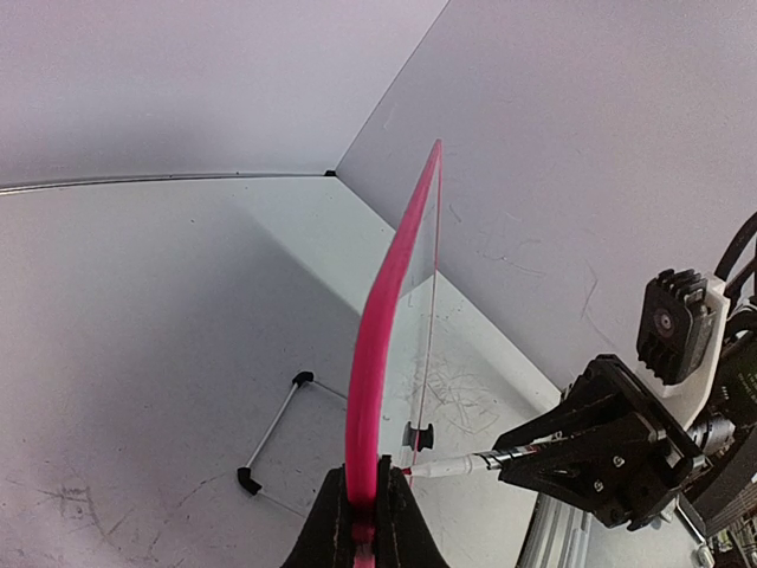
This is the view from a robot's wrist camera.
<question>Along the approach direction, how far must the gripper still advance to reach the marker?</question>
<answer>58 mm.</answer>
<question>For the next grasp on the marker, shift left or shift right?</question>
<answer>Right.</answer>
